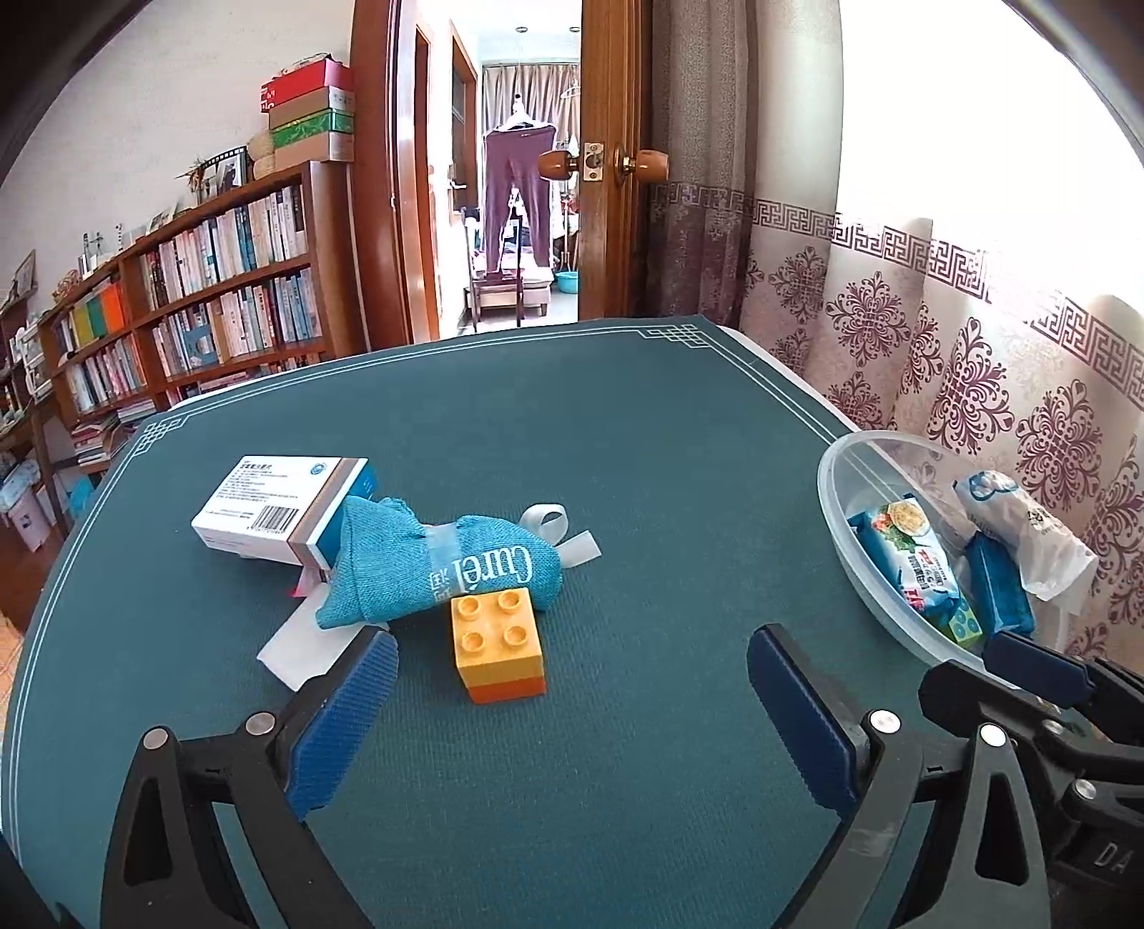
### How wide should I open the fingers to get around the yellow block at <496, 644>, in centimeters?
3.1 cm wide.

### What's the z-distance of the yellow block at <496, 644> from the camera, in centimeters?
Depth: 15.4 cm.

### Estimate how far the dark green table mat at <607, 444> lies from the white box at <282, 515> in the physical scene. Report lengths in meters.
approx 0.220 m

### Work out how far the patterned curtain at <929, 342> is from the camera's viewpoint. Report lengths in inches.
That's 14.3 in.

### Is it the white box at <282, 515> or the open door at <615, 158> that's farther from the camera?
It would be the open door.

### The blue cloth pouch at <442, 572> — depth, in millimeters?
163 mm or so.

